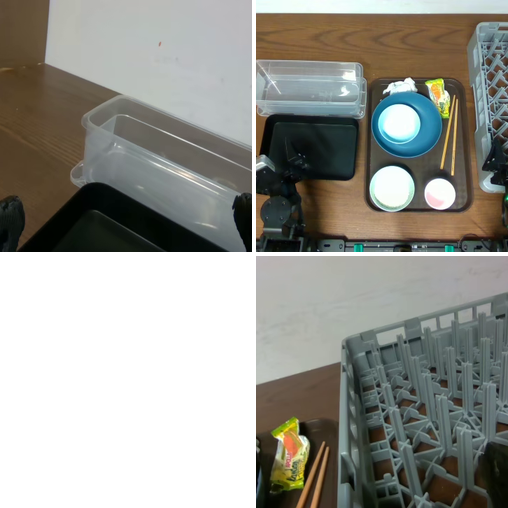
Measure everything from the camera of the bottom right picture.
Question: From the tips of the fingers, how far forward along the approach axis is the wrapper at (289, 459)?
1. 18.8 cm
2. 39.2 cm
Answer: 1.

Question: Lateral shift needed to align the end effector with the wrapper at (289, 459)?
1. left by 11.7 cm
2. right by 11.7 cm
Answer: 1.

